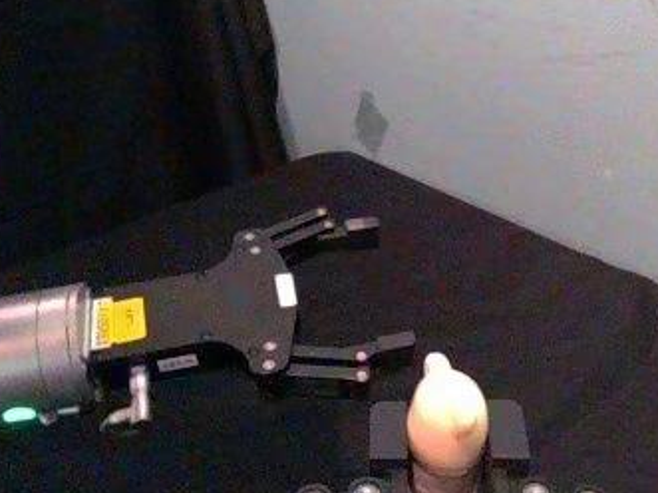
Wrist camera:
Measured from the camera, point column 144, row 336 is 0.373 m away.
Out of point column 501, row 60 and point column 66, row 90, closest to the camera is point column 501, row 60.
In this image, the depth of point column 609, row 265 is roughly 0.583 m.
